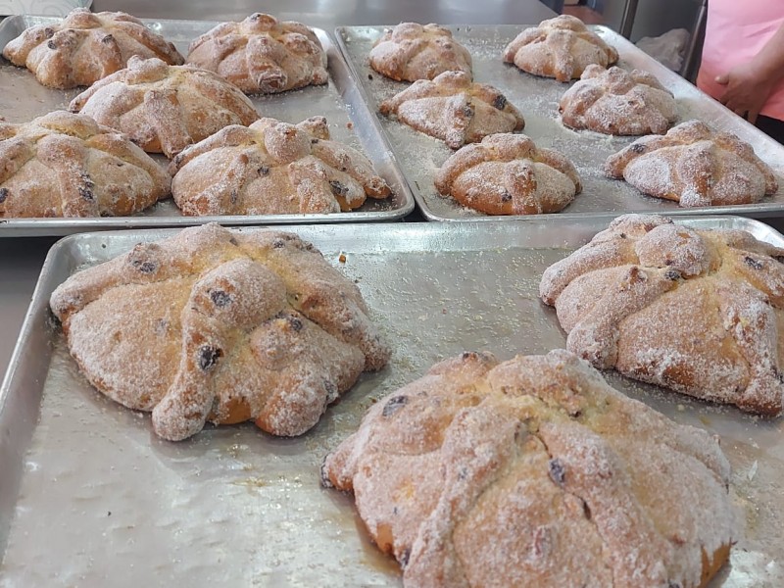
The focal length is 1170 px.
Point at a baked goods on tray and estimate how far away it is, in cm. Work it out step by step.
Position in the image: (220, 330)
Opposite edges: (53, 310), (388, 348)
Size in the image = √((388 - 53)² + (348 - 310)²) = 337 px
True size ≈ 23.0 cm
Depth = focal length × true size / size in the image = 1170 × 23.0 / 337 = 79.9 cm
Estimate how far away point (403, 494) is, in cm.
71.1
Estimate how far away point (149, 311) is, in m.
0.80
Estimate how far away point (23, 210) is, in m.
0.92
